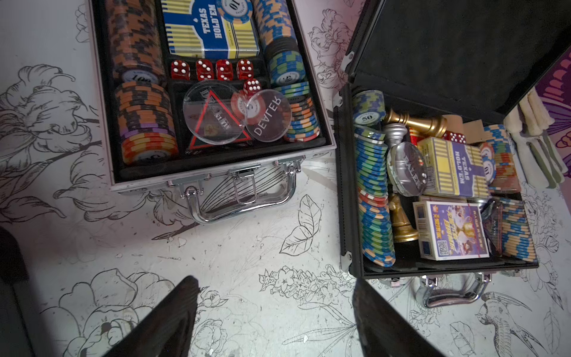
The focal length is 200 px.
What depth would a depth sensor at the camera report for pixel (340, 36)? Roughly is fine.
12 inches.
Give me the range from the camera to pixel (273, 214). Roughly is fine.
8 inches.
Please identify which of pixel (75, 297) and pixel (442, 206) is nearest the camera.
Pixel (75, 297).
